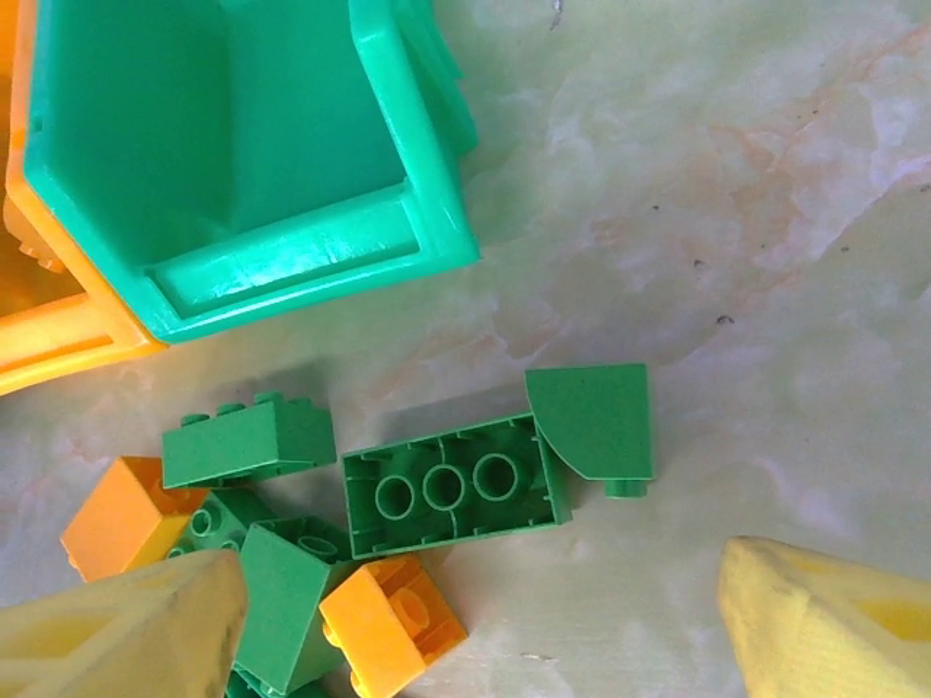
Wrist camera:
Q1. Pushing the green lego at (x=483, y=480) over toward the green block at (x=277, y=436): left or right, camera view?
A1. left

Q2. Turning the picture 90 degrees anticlockwise into portrait, which half would hold the green container at (x=248, y=160), the top or bottom?
A2. bottom

Q3. Project the centers of the green lego at (x=483, y=480) and the green block at (x=277, y=436) onto the image's horizontal axis. Which end of the resulting interval, left or right, comes from the green lego at (x=483, y=480)?
A3. right

Q4. If the image were rotated 180 degrees, which side would the green container at (x=248, y=160) be on, left or right?
A4. right

